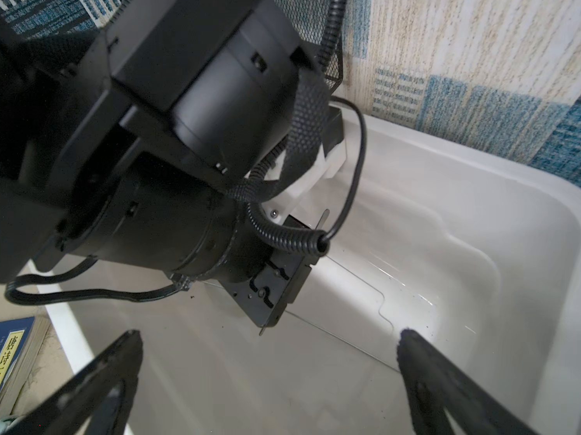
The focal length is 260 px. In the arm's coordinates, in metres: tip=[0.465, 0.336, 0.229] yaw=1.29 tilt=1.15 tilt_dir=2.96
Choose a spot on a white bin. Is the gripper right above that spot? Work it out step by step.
White bin: at (475, 251)
Where the gripper would land: (313, 393)
Offset right in the picture ≈ 0.133 m
Offset up in the picture ≈ 0.070 m
Picture right, in the arm's axes = (cos(yaw), sin(yaw)) = (cos(1.29), sin(1.29)) = (0.277, 0.961)
Picture up, in the arm's axes = (-sin(yaw), cos(yaw)) = (-0.961, 0.277)
Move = offset right × picture right + offset up × picture up = 0.133 × (0.277, 0.961) + 0.070 × (-0.961, 0.277) = (-0.030, 0.147) m
New position = tip + move = (0.465, 0.336) + (-0.030, 0.147) = (0.435, 0.483) m
Length of the move = √((-0.030)² + 0.147²) = 0.150 m
Lined up (within 0.02 m)? 0.150 ≥ 0.02, so no
